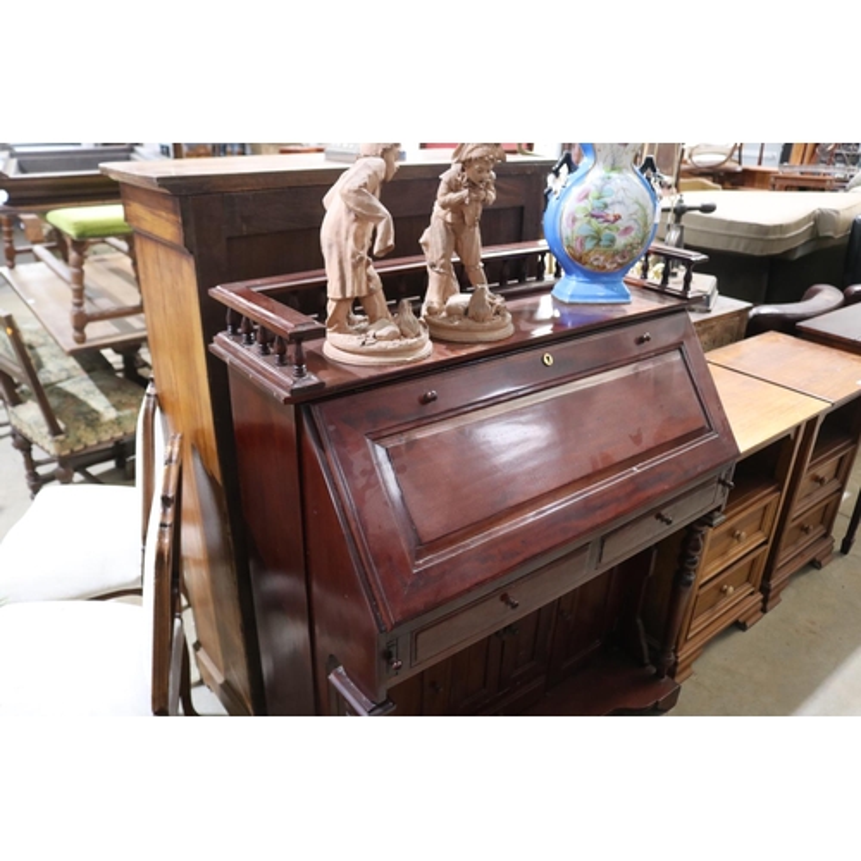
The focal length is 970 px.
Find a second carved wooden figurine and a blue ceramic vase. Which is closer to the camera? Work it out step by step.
Second carved wooden figurine: pixel (359, 269), depth ≈ 175.3 cm
Blue ceramic vase: pixel (600, 224), depth ≈ 209.9 cm
Comparison: 175.3 < 209.9
Closer: second carved wooden figurine
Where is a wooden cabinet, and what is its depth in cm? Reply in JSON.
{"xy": [190, 383], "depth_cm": 215.5}
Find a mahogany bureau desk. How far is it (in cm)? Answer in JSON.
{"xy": [474, 507], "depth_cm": 182.7}
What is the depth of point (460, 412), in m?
1.87
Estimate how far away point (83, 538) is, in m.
2.54
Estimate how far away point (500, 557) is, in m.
1.82
